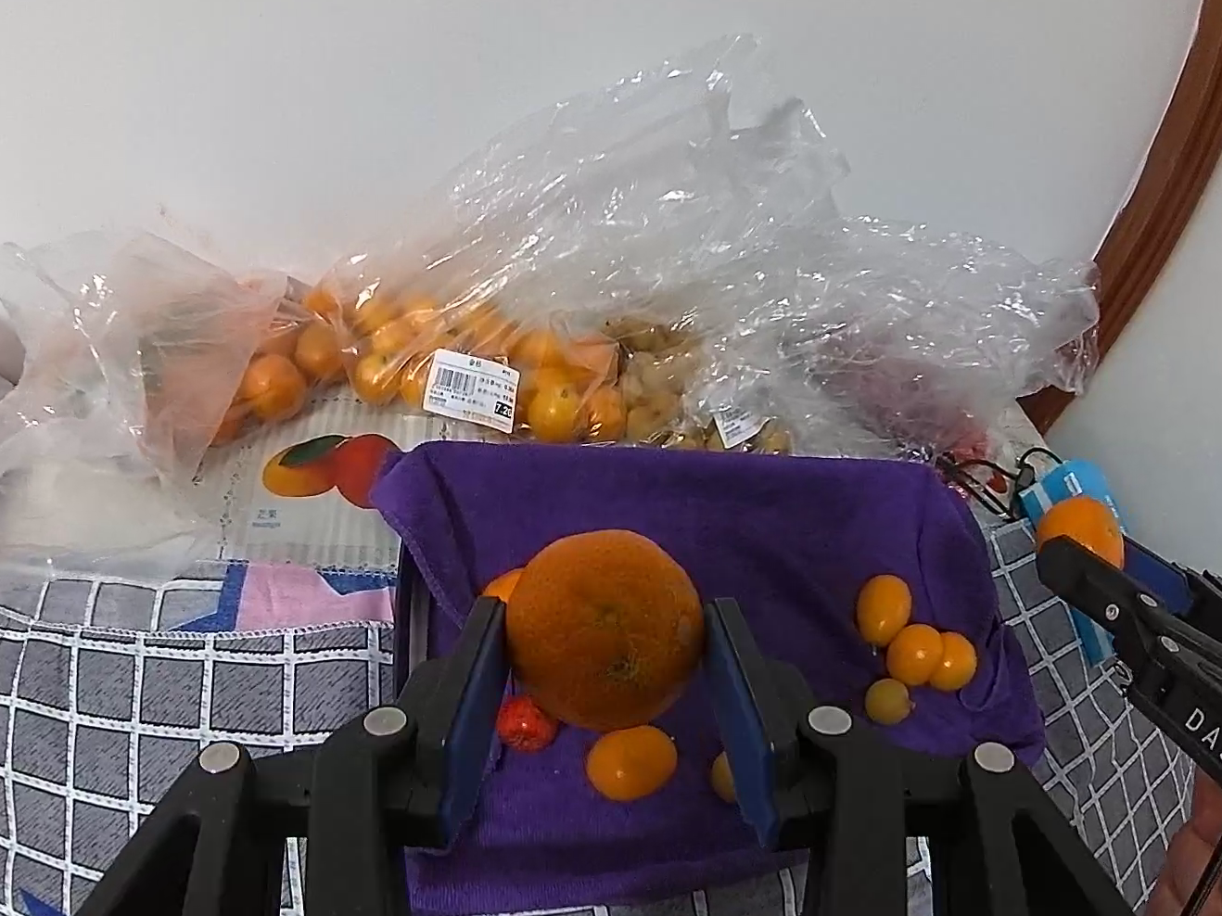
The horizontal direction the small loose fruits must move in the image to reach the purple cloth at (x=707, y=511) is left.
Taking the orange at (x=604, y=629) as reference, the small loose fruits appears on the right side in the photo.
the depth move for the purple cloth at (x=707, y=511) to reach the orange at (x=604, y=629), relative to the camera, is closer
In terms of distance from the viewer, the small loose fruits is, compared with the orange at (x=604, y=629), farther.
